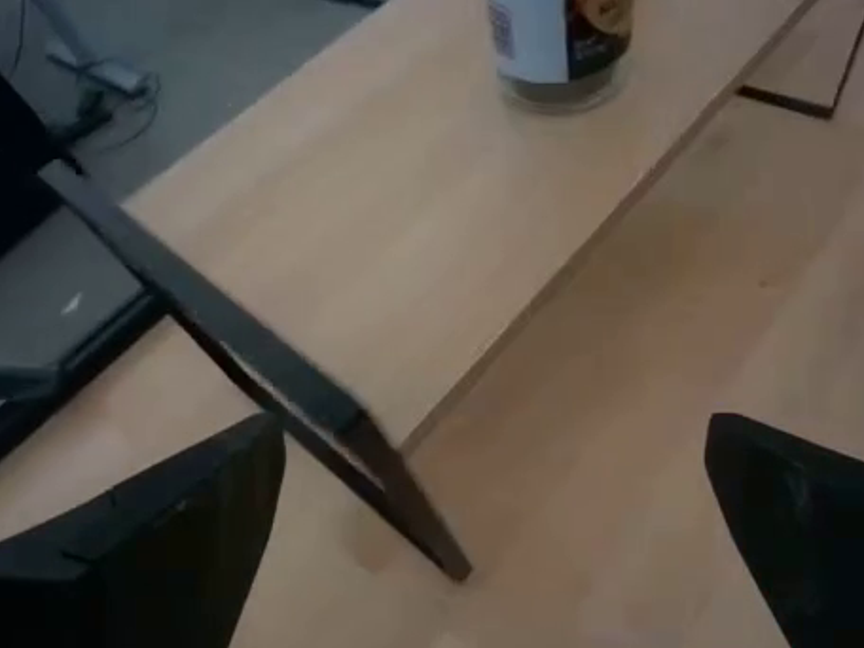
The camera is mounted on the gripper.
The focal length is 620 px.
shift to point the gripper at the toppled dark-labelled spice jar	right by 0.035 m; up by 0.086 m
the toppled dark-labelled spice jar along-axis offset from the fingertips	0.162 m
